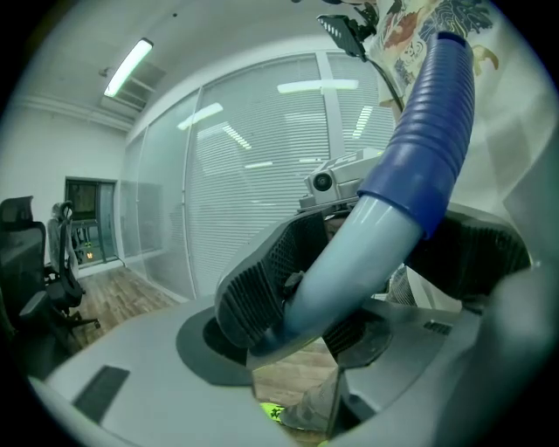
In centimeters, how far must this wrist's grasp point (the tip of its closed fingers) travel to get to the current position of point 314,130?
92.0

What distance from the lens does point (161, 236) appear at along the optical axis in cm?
117.9

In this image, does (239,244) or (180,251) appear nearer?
(239,244)

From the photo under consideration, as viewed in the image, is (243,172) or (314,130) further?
(243,172)

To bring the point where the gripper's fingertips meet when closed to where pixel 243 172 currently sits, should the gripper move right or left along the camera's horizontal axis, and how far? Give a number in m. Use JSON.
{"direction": "left", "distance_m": 0.291}

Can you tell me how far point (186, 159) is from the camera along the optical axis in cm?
98.4

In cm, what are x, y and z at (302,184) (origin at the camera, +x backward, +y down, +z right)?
(-78.4, -23.5, 11.7)

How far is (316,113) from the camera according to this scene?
71.6cm

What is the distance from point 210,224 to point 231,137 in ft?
2.32

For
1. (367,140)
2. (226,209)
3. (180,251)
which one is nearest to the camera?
(367,140)

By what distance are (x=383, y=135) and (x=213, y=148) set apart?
124.5 cm

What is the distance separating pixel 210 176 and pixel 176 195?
461 mm

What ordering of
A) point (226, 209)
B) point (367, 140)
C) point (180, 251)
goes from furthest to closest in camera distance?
point (180, 251), point (226, 209), point (367, 140)

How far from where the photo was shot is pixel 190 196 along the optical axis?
3.298ft

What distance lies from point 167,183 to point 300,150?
135.3 centimetres

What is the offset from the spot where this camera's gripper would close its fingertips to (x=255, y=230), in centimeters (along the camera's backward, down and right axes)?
(-77.1, -0.5, -19.9)

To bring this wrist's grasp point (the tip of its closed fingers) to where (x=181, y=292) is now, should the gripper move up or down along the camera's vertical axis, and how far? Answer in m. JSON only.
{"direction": "down", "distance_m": 0.753}

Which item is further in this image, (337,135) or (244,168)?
(244,168)

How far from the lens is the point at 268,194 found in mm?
839

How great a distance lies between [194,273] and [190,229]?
440 mm

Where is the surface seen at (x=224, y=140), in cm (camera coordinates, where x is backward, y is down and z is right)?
(-88.7, -65.5, -46.9)

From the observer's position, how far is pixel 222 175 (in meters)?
0.91

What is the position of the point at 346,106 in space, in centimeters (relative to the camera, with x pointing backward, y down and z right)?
(-66.4, -79.1, 42.2)

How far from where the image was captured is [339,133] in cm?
69.9

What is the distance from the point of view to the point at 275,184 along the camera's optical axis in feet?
2.70

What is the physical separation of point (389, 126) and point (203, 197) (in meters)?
1.47

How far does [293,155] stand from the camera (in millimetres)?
780
